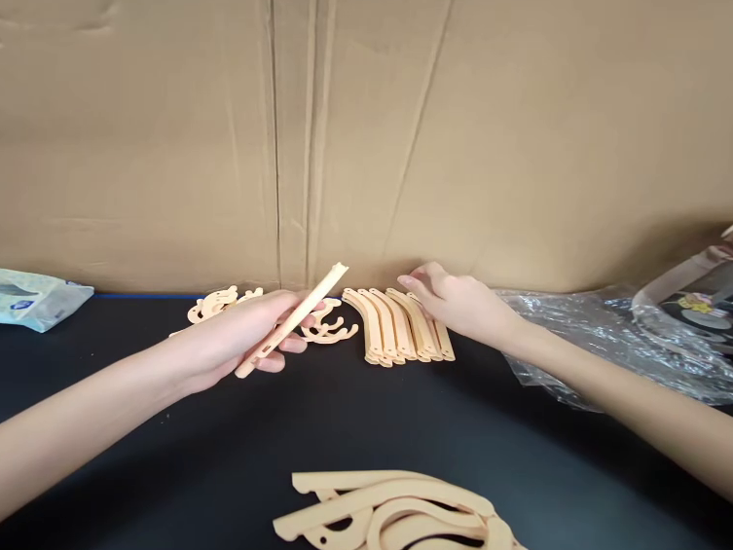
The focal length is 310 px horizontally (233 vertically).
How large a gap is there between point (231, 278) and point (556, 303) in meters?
0.421

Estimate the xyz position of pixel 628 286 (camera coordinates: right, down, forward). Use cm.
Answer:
(31.8, 1.9, 46.8)

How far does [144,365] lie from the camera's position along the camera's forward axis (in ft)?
0.464

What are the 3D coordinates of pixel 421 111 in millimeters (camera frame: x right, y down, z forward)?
(42, -178, 269)

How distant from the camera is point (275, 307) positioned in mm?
196

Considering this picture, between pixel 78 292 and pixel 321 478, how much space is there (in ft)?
1.188

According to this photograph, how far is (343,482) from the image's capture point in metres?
0.207

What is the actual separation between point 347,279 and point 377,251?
62 millimetres

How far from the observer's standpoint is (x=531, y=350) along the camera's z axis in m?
0.289

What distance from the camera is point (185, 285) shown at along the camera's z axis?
0.370 metres

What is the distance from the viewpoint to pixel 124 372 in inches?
5.37

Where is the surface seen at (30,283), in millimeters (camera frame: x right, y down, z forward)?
(-380, 13, 281)

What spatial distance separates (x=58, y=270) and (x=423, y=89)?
0.466 meters

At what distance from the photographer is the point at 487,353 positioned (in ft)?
1.180

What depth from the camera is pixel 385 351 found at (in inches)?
12.50

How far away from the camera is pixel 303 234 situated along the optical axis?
337 mm
